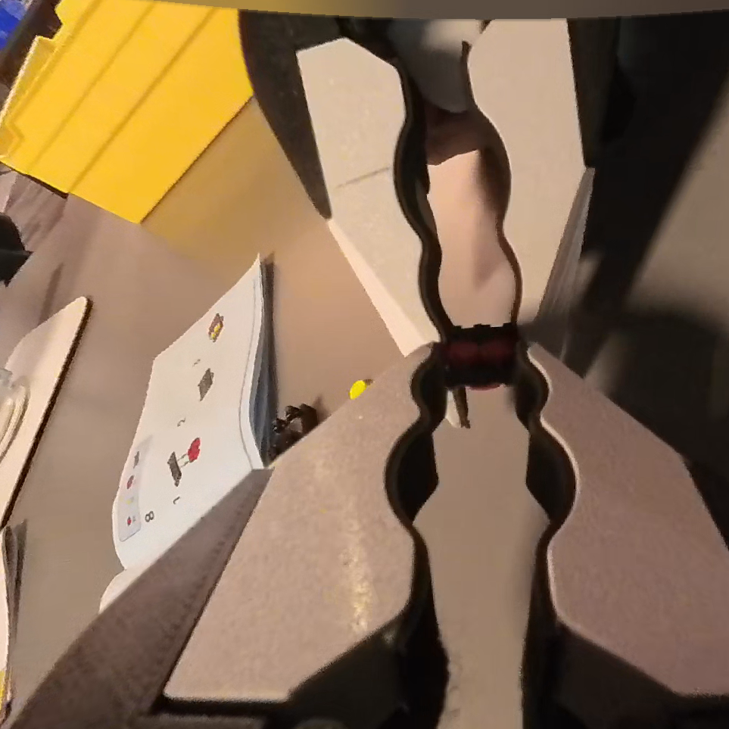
Q: How far apart, point to point, are point [508, 129] and point [23, 29]? I need it in m.
A: 4.106 m.
Q: I'd like the distance from the camera to point [321, 123]. I need it in m.
A: 0.164 m.
Q: How much farther than point [452, 249] is point [137, 202] from the camera? I need it in m.
A: 0.303 m.
Q: How far is point [321, 123] away from point [137, 202]? I need it in m.
A: 0.411 m.
Q: Is point [606, 465] out past 0.04 m from the camera? (Y/N)
A: Y.
Q: Distance of point [508, 129] from the lens? I need it in m.
A: 0.149 m.
